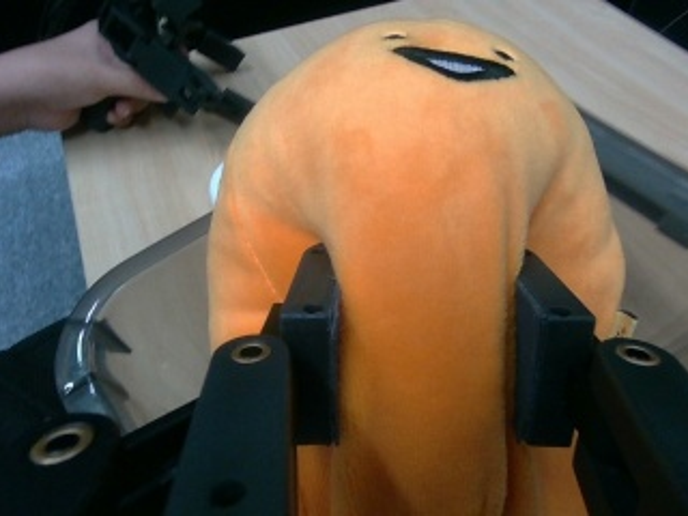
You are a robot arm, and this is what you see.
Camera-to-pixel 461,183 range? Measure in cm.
Maybe 8.3 centimetres.
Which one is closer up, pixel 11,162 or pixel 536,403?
Looks like pixel 536,403.
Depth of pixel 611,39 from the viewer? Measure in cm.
Approximately 48.3 centimetres.
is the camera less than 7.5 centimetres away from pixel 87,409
no
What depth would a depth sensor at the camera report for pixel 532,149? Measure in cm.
Close to 9.1 centimetres.
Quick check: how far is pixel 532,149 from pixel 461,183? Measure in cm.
Straight line: 2.0 centimetres.
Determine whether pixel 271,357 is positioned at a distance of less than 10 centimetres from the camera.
yes
